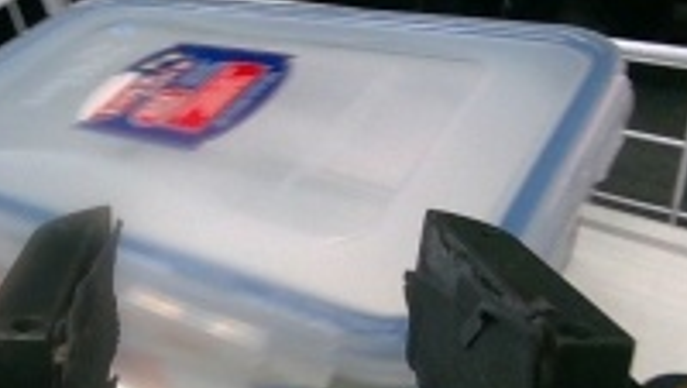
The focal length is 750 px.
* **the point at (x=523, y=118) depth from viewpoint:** 7.6 inches.
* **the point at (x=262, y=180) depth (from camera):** 7.1 inches.
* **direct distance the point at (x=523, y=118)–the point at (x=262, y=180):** 2.5 inches.
